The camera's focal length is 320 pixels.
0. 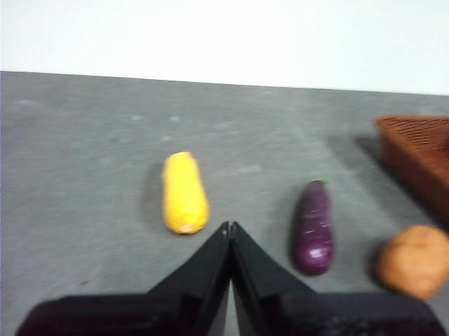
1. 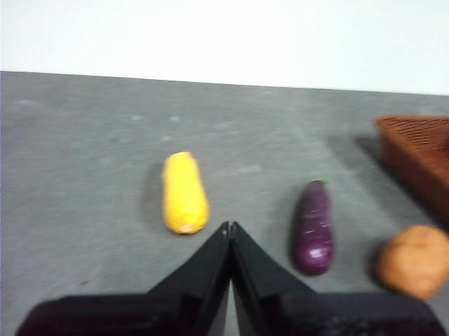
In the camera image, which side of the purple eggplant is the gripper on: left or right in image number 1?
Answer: Left
